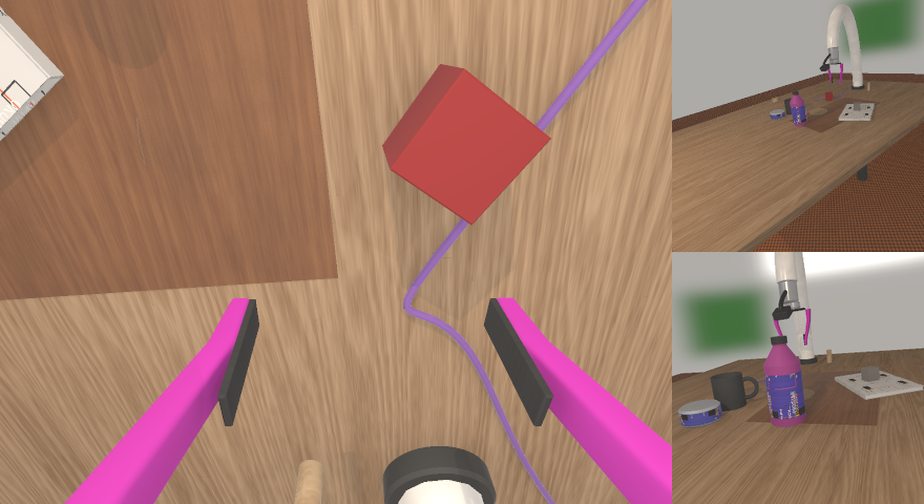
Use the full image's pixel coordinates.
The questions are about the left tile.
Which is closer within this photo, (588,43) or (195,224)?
(588,43)

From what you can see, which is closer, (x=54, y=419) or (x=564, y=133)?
(x=564, y=133)

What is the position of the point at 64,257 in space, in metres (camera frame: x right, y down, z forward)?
(-0.166, 0.004, 0.233)

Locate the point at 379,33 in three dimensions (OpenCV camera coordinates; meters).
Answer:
(0.020, -0.098, 0.171)

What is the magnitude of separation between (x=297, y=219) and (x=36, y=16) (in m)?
0.150

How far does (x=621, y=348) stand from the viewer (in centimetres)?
25.2

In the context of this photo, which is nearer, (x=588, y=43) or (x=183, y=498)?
(x=588, y=43)

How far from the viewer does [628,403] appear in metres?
0.276

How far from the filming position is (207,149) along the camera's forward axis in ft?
0.651

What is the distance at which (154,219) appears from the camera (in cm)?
21.8

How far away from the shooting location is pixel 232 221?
8.57 inches

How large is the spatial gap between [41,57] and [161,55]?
0.055 meters

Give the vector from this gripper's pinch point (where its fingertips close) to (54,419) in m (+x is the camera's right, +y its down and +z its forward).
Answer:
(-0.238, 0.116, 0.189)

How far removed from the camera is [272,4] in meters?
0.167

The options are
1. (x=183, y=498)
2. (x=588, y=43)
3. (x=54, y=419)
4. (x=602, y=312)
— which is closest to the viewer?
(x=588, y=43)

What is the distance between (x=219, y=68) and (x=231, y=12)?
2.4 cm

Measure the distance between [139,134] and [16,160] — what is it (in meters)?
0.071

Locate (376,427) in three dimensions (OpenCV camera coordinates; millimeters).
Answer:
(32, 137, 298)

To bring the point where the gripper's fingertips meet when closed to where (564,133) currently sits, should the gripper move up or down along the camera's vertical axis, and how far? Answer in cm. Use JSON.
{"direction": "up", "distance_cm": 7.7}

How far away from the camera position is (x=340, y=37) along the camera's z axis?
0.173m

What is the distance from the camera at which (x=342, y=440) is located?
307 mm

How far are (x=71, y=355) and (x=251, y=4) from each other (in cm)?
25.9

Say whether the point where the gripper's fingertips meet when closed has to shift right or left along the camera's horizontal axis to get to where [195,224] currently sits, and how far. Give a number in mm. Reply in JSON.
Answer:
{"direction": "left", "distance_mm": 92}

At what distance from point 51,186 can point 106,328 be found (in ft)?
0.332

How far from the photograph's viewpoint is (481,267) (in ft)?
0.744

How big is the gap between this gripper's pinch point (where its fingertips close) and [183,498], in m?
0.351

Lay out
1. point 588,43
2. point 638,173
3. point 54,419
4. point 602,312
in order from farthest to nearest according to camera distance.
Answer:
point 54,419 → point 602,312 → point 638,173 → point 588,43
